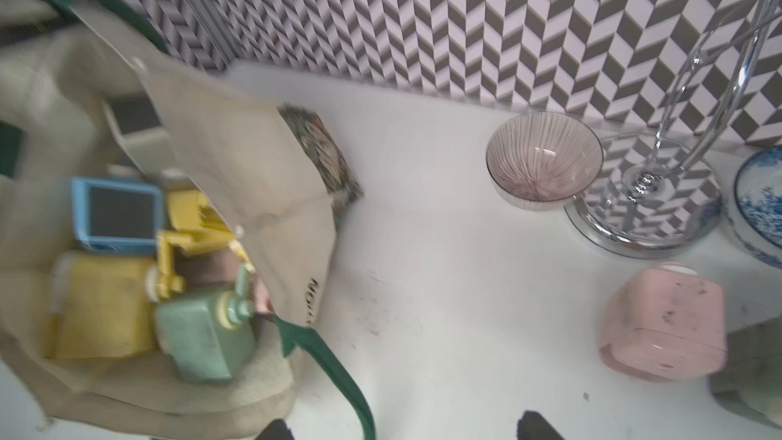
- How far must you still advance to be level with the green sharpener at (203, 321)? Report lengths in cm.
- 17.2 cm
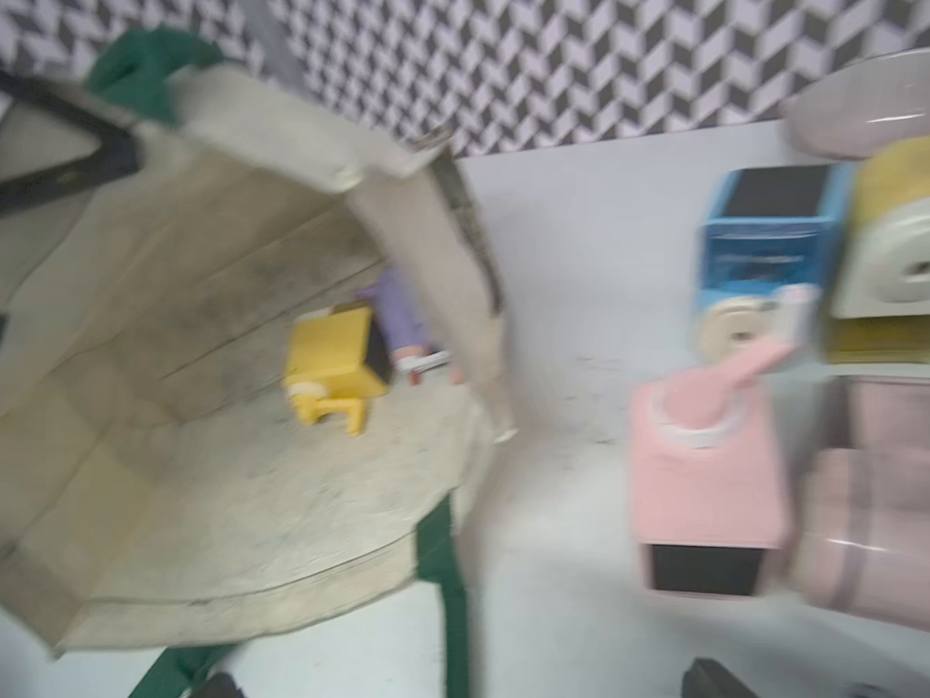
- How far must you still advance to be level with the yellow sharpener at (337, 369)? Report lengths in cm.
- 24.1 cm
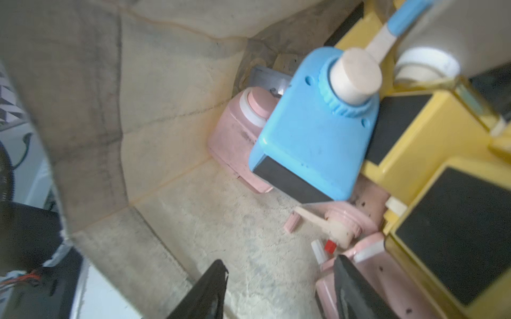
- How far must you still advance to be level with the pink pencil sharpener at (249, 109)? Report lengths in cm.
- 9.0 cm
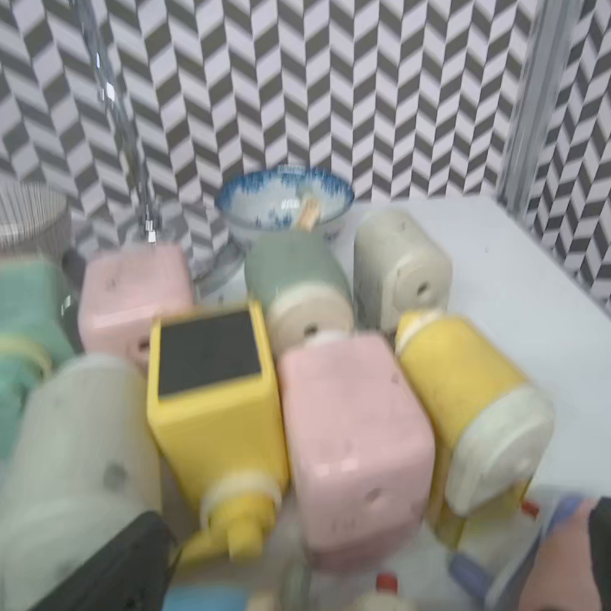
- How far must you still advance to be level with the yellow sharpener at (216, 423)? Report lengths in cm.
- 7.6 cm
